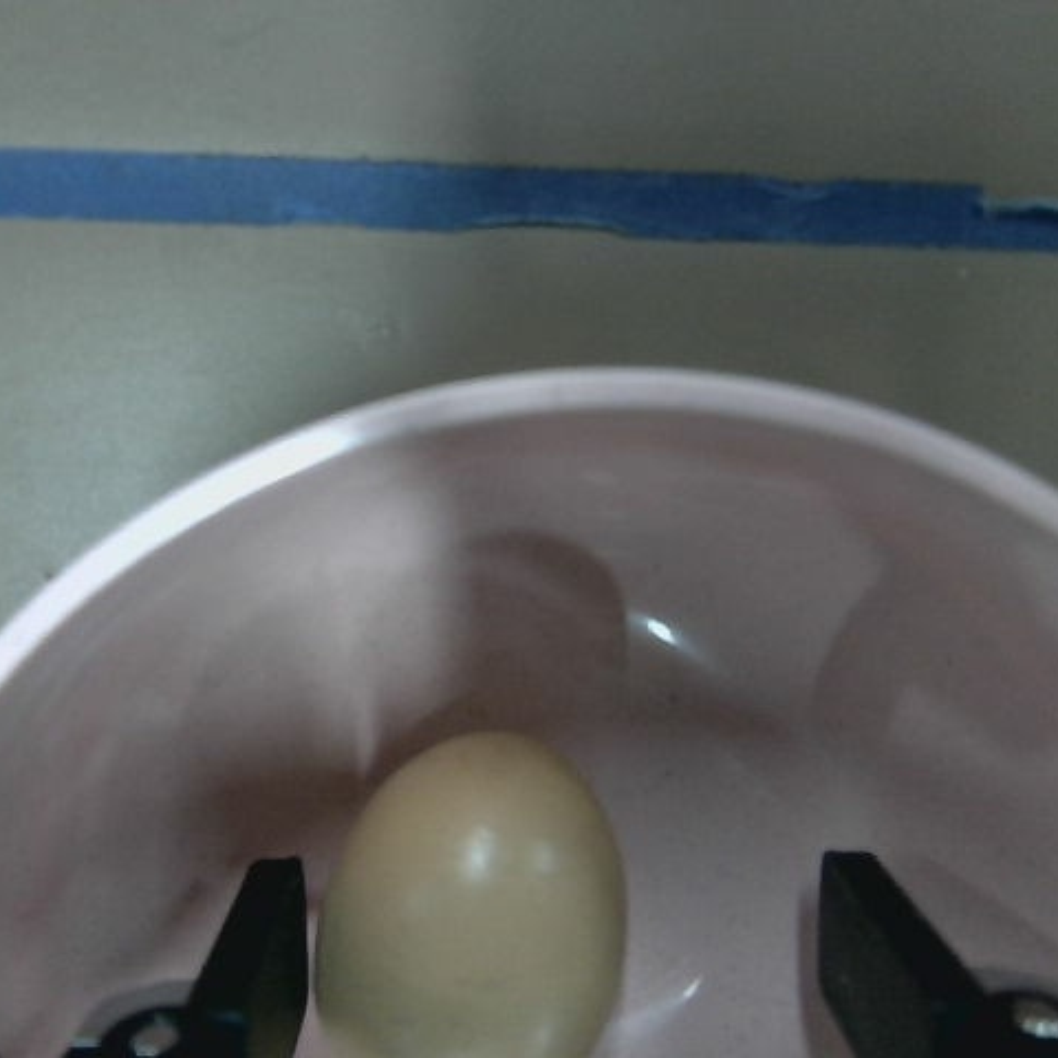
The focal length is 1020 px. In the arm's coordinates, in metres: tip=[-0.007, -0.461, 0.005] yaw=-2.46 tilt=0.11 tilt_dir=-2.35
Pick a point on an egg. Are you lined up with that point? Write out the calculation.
Egg: pixel (472, 904)
Spot straight below the gripper: (556, 899)
Gap right in the picture ≈ -0.016 m
Gap up in the picture ≈ 0.014 m
Picture right, in the arm's axes = (cos(yaw), sin(yaw)) = (cos(-2.46), sin(-2.46)) = (-0.777, -0.630)
Picture up, in the arm's axes = (-sin(yaw), cos(yaw)) = (0.630, -0.777)
Move = gap right · picture right + gap up · picture up = -0.016 · (-0.777, -0.630) + 0.014 · (0.630, -0.777) = (0.021, -0.001) m
Target = tip + move = (-0.007, -0.461) + (0.021, -0.001) = (0.014, -0.462) m
Distance to move = √(0.021² + (-0.001)²) = 0.021 m
Lined up (within 0.02 m)? 0.021 ≥ 0.02, so no
